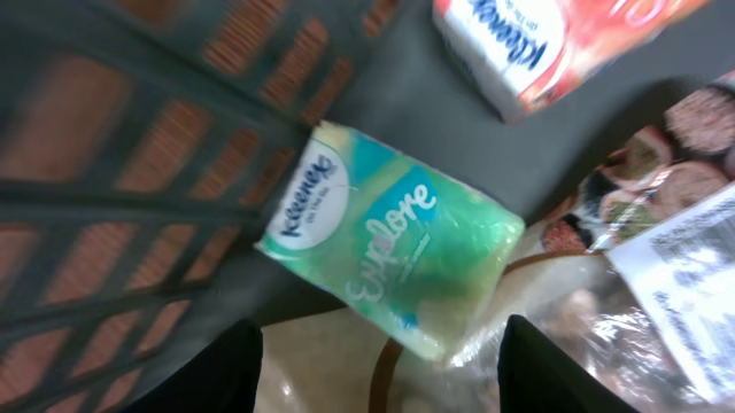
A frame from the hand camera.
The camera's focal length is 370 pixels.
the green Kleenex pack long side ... 3 inches
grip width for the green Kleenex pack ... 2 inches
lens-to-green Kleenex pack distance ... 5 inches
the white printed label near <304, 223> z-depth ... 5 inches
